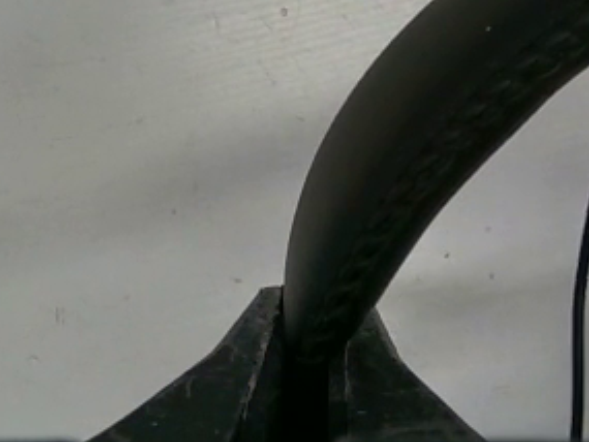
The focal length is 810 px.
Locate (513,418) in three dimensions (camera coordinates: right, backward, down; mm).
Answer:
(87, -317, 78)

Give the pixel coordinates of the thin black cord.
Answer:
(587,246)

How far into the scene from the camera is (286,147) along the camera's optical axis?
30.0cm

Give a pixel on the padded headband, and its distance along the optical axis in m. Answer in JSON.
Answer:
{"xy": [457, 79], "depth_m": 0.093}

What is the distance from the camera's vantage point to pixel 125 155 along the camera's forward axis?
29.9 cm

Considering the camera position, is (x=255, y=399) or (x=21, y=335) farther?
(x=21, y=335)

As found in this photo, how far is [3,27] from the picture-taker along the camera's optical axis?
0.291 metres

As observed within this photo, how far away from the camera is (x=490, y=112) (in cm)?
9.1

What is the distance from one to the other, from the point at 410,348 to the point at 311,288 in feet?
0.703

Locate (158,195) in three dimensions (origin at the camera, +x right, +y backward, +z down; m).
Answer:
(-0.049, -0.301, -0.009)

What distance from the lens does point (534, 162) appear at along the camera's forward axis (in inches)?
11.89

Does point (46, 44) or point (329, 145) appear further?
point (46, 44)

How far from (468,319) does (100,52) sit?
0.553 feet

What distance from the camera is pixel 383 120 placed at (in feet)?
0.327

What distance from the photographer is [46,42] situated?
0.292m

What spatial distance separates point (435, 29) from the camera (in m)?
0.099

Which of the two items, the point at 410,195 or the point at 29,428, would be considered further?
the point at 29,428

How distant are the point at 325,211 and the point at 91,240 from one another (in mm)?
213

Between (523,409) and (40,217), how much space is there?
199 millimetres
